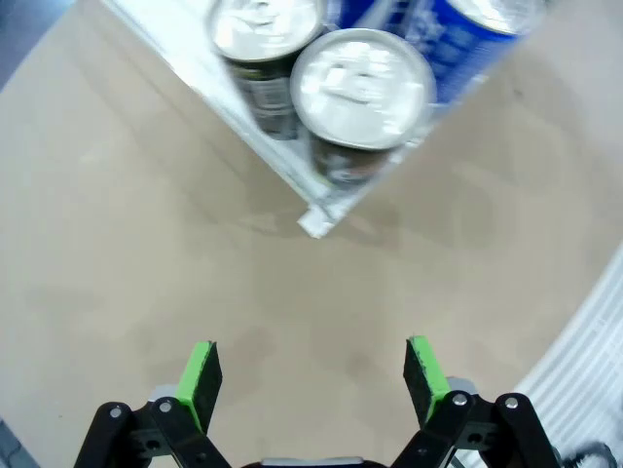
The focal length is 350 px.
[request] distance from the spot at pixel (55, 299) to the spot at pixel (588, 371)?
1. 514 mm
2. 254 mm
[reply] 1.
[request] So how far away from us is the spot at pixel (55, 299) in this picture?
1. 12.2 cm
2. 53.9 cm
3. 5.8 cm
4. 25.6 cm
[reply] 4.
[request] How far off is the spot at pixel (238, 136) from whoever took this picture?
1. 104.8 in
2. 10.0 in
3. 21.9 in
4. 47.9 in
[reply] 2.
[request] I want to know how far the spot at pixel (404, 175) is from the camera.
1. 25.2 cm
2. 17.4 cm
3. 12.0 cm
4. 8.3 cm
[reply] 1.
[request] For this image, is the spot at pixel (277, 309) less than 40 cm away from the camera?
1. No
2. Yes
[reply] 2.
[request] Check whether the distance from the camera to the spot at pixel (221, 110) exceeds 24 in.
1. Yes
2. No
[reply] 2.
